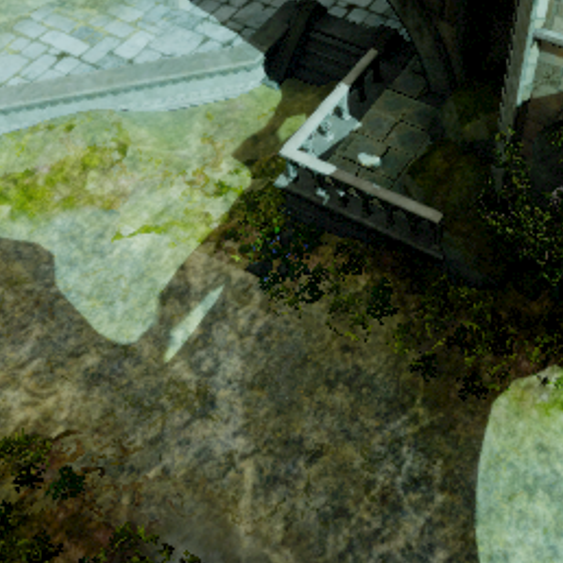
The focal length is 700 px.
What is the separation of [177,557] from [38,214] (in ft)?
27.6

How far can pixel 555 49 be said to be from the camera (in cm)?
1003

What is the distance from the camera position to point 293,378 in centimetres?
1414

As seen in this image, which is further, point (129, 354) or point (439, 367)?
point (129, 354)

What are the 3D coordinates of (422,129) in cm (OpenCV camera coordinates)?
(326, -348, 1544)

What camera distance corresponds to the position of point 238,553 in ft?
42.2

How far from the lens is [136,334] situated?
15.4m

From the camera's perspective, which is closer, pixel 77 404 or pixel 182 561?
pixel 182 561

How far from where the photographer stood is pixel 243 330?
14937 mm

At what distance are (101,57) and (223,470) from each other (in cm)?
1063

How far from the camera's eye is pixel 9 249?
16939 mm

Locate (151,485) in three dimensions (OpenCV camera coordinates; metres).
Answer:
(-2.16, 3.65, 13.84)

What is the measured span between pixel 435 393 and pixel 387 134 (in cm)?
598

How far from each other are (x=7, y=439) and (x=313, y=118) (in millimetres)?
8322

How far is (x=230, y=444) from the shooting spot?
1388 centimetres

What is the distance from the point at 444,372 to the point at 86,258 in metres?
8.26

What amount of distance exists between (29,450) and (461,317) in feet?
27.3

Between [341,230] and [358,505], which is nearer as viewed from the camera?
[358,505]

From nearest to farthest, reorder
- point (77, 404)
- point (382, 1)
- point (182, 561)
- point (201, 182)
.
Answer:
1. point (182, 561)
2. point (77, 404)
3. point (201, 182)
4. point (382, 1)

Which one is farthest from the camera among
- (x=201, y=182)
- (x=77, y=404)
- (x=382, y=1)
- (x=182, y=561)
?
(x=382, y=1)

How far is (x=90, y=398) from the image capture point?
14.8 m

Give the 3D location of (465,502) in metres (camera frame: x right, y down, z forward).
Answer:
(3.33, 3.90, 12.29)

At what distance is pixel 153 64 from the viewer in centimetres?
1779
